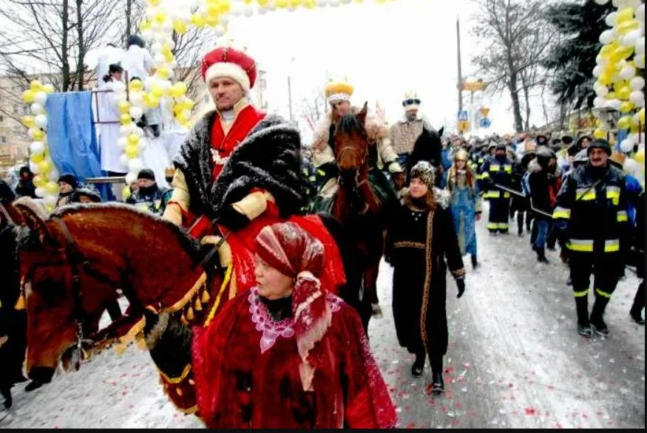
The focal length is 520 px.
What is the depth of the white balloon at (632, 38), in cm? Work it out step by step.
Edge pixels: (621, 41), (644, 41)
Actual span ≈ 19.1 cm
Span in pixels = 644 - 621 = 23 px
Depth = focal length × actual span / span in pixels = 520 × 19.1 / 23 = 431.8 cm
